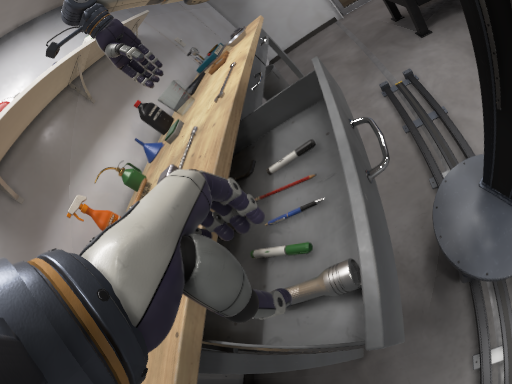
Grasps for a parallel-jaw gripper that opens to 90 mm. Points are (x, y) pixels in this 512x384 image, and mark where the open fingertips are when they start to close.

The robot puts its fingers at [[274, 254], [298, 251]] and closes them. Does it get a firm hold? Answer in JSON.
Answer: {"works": false, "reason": "too_narrow"}

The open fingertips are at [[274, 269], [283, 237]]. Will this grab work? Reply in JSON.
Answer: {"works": true}

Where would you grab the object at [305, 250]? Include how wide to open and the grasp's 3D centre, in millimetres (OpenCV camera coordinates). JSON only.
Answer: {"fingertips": [[279, 262], [282, 243]], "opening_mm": 37, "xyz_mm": [46, 112, 427]}

